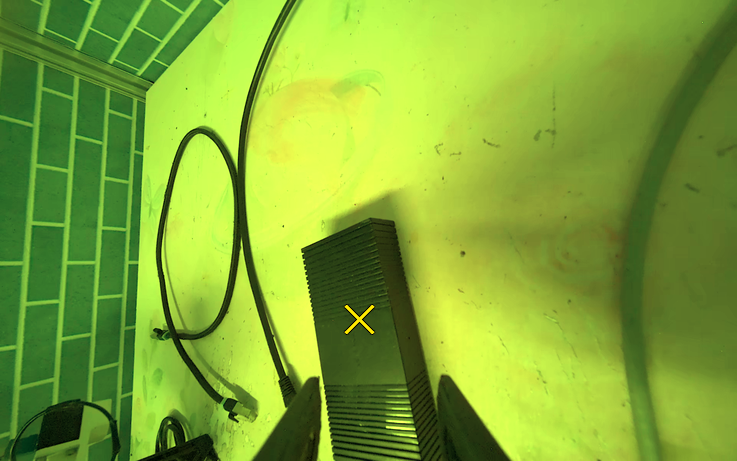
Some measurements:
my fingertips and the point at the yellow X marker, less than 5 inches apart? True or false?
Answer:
true
